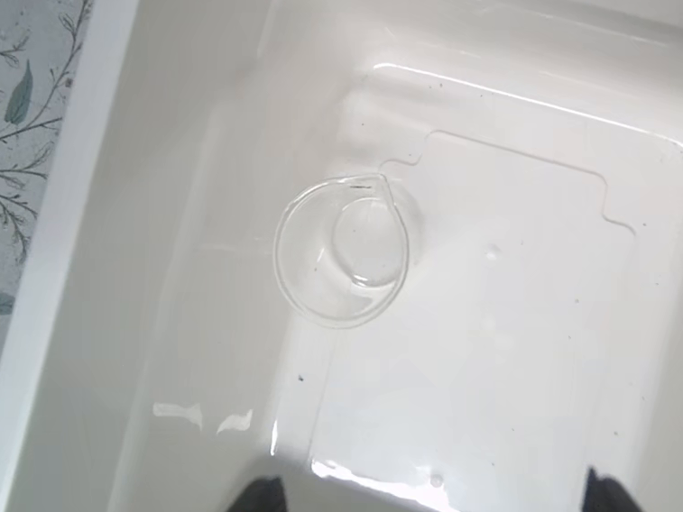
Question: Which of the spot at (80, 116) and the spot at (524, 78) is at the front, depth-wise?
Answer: spot at (80, 116)

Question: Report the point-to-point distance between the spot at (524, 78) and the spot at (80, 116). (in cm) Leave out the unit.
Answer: 21.3

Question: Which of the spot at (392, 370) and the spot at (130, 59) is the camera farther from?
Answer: spot at (392, 370)

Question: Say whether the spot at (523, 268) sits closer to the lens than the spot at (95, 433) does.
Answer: Nope

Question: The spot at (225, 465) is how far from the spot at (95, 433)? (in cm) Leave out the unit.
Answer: 11.0

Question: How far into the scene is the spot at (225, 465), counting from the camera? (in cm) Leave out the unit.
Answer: 30.9

